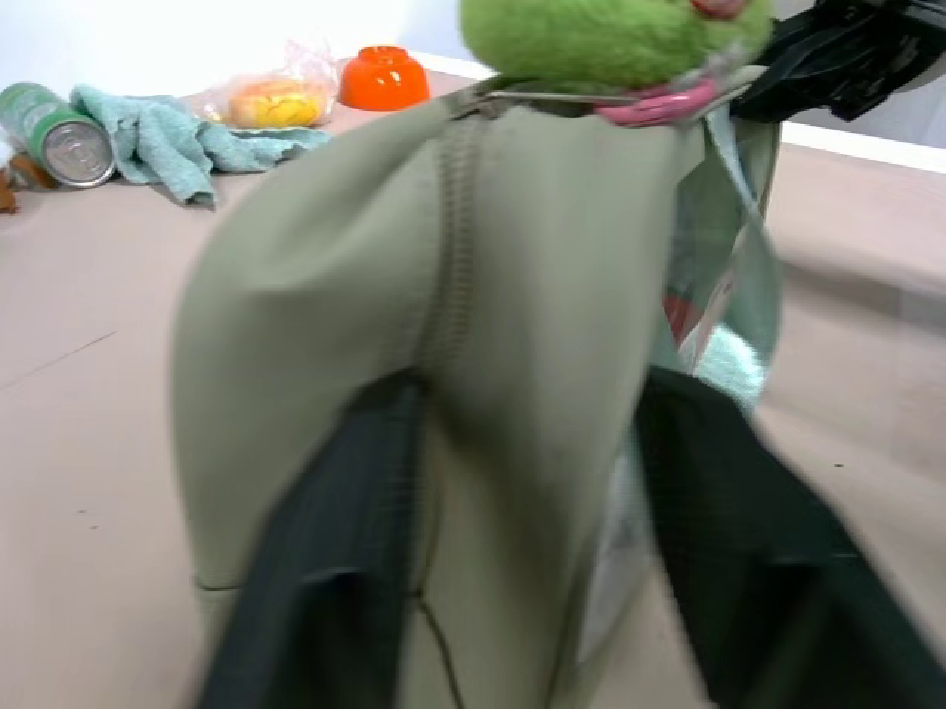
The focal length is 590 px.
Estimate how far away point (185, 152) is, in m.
0.472
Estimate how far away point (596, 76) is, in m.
0.106
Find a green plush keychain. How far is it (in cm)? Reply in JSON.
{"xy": [668, 52], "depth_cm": 10.4}
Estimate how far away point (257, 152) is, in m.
0.503
